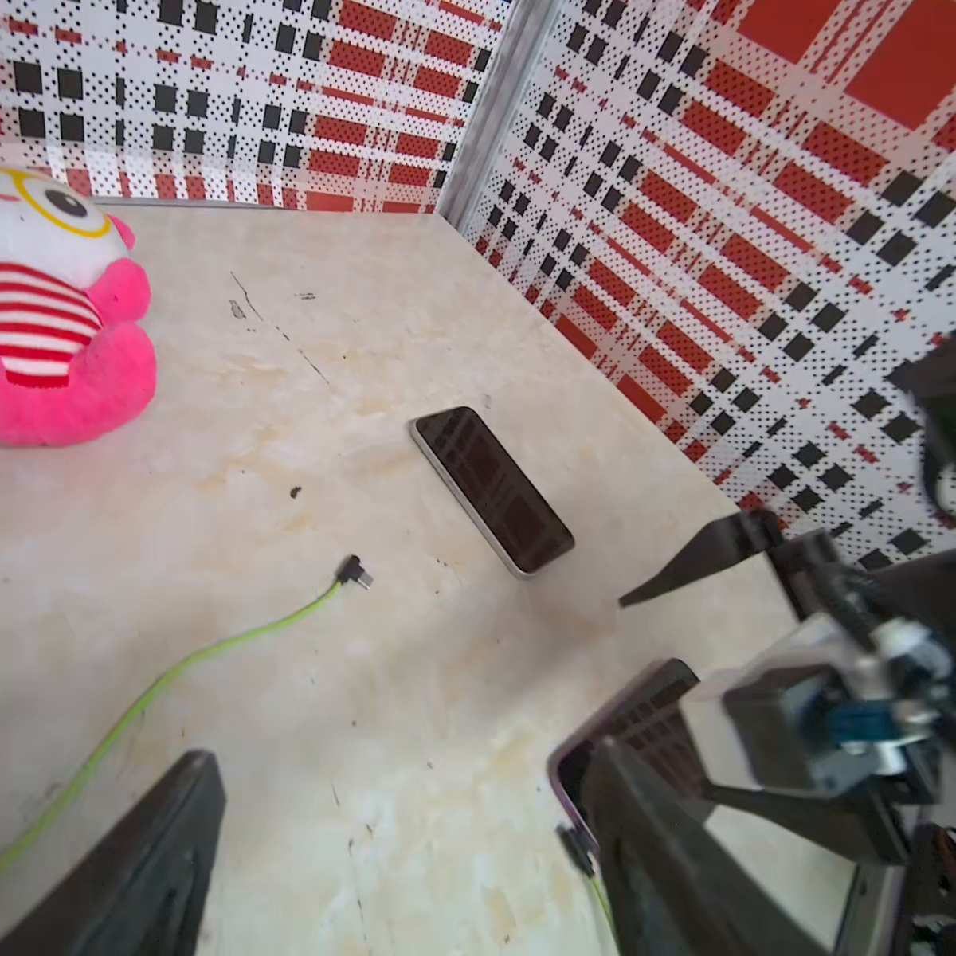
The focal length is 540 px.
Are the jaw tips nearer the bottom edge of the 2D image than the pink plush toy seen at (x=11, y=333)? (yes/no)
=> yes
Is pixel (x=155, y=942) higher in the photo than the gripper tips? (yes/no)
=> no
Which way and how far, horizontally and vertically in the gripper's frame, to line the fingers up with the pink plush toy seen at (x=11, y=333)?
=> 197 millimeters left, 25 millimeters up
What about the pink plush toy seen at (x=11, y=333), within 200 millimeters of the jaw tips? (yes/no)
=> no
